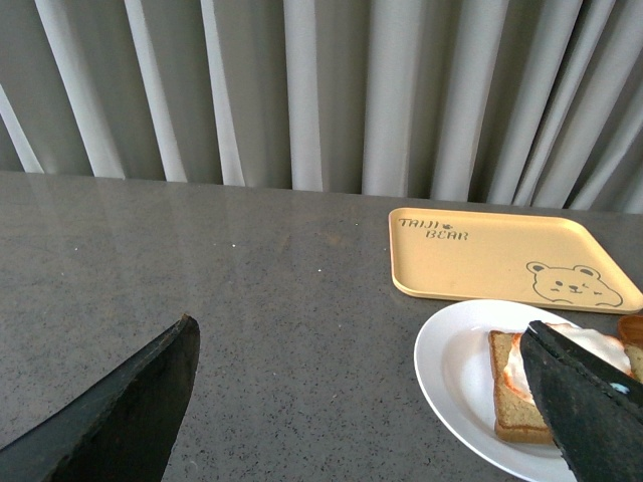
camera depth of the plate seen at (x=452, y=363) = 15.4 in.
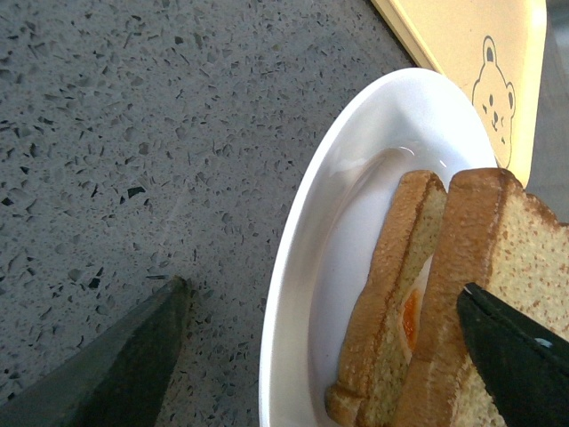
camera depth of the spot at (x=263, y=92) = 4.7 in.
